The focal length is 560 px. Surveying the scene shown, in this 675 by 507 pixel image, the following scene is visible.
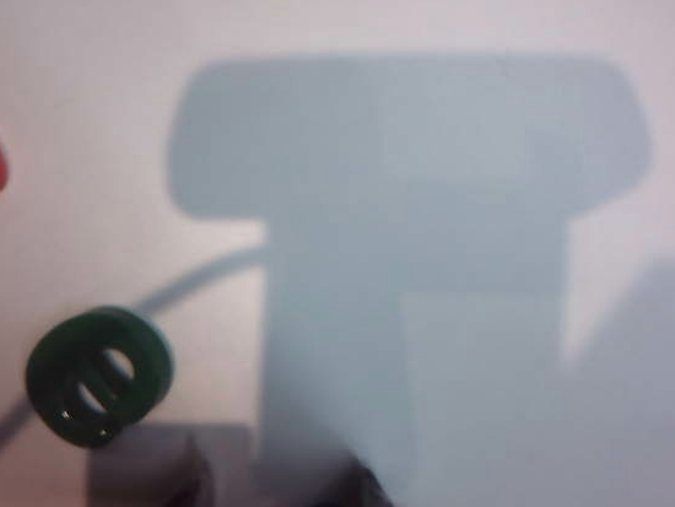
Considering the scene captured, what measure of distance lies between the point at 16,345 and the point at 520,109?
9.8 cm

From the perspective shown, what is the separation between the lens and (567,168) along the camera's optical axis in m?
0.096

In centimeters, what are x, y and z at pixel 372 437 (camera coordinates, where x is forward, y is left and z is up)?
(10.1, -0.6, -3.4)

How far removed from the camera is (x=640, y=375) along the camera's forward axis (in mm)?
100

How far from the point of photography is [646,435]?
0.101 m

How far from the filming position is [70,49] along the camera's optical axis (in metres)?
0.096

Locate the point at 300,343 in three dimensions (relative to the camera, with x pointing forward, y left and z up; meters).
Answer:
(0.100, 0.007, -0.016)

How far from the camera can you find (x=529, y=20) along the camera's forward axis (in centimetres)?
9.4

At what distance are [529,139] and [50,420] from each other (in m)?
0.096

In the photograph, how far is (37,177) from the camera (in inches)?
3.84

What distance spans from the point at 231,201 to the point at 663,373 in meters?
0.082

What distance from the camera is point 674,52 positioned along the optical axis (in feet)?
0.310

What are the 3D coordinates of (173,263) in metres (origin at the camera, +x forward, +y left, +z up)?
(0.099, 0.029, -0.002)

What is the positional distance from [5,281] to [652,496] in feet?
0.403

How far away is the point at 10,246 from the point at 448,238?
7.7 cm

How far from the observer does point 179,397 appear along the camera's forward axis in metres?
0.101

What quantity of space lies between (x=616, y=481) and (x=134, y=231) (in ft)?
0.321

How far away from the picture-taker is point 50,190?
98mm
